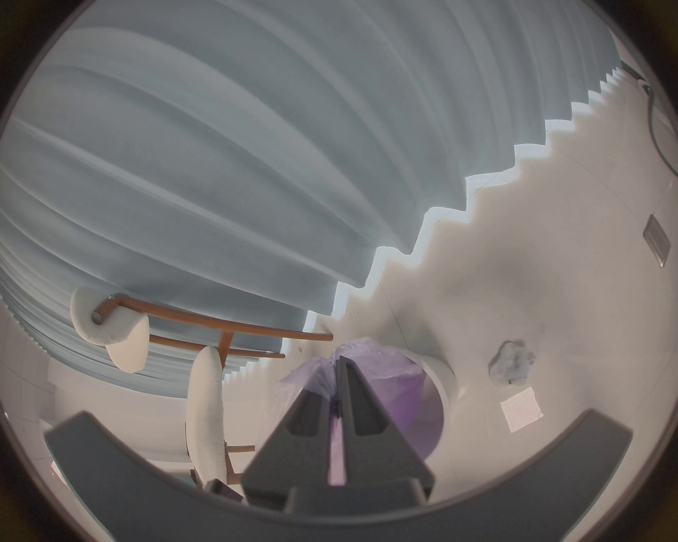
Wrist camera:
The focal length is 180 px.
Tell me the distance between the camera and point 475,318. In mm, please.
Answer: roughly 377 millimetres
the depth at point 441,360 (mm)?
Answer: roughly 402 millimetres
Depth estimate for point 308,275, please. In mm, please.
Answer: roughly 606 millimetres
Is the distance from the camera to point 250,415 smaller than the distance from the camera to point 435,344? Answer yes or no.
Answer: no
How far back from the lens is point 461,315 (mm)?
Answer: roughly 409 millimetres
From where this photo was taken, how far away is point 194,166 (mm)?
Answer: roughly 255 millimetres
